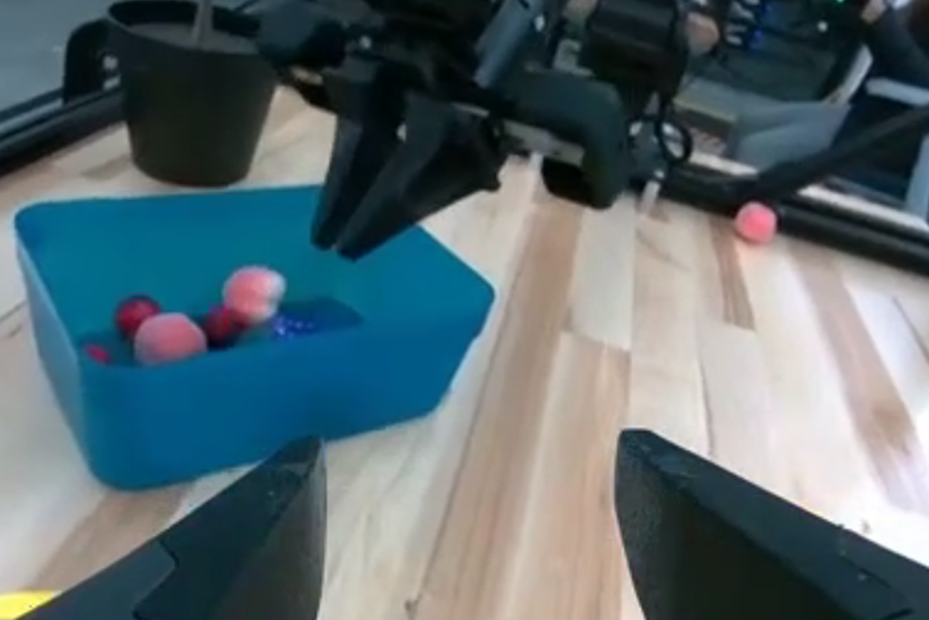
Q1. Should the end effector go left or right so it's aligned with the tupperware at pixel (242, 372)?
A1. Left

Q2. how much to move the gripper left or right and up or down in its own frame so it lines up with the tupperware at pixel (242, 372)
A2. Left: 6.7 cm, down: 6.0 cm

